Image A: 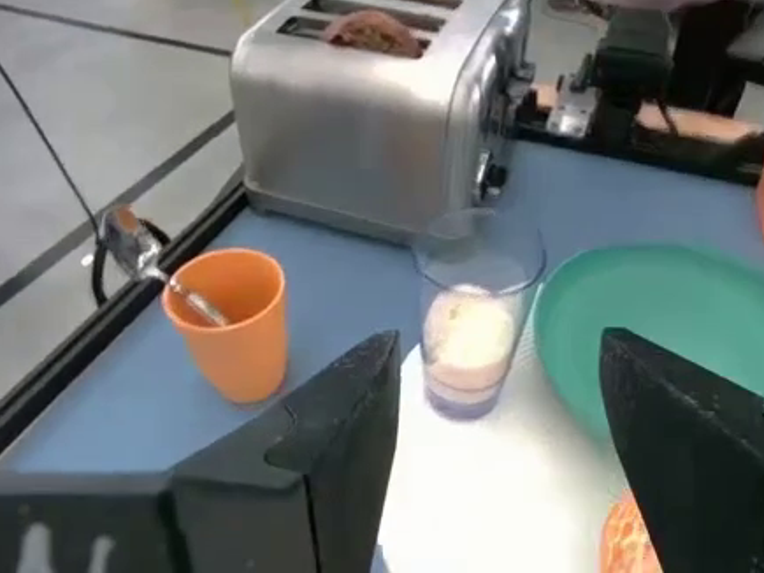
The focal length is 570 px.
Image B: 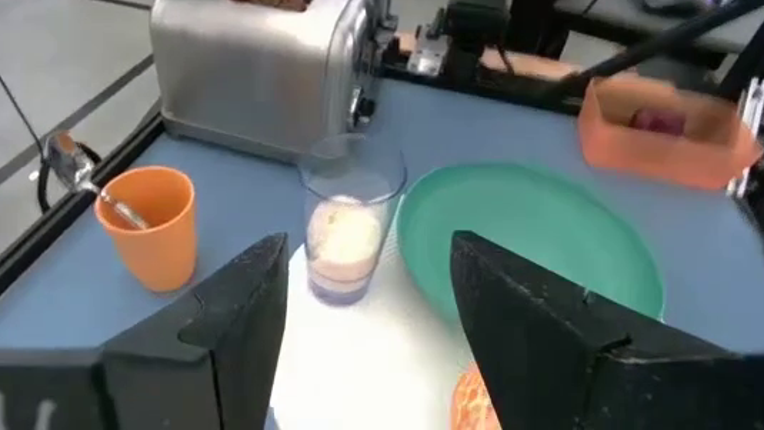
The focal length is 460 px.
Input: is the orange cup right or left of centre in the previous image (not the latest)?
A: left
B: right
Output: A
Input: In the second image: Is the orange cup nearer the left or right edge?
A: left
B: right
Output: A
